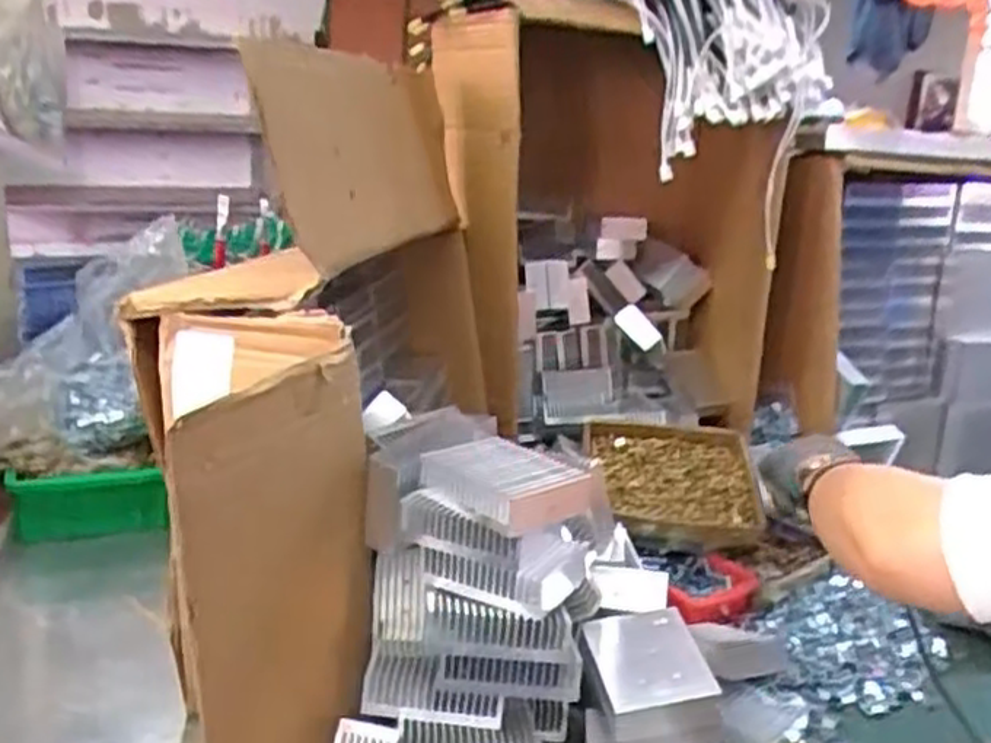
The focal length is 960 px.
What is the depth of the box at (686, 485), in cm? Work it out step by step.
Endpoints: (584, 450), (752, 461)
Actual span ~ 17.6 cm
Span in the image = sqrt((752 - 584)**2 + (461 - 450)**2) = 168 px
Distance from the camera = focal length * actual span / span in the image = 960 * 17.6 / 168 = 100.6 cm
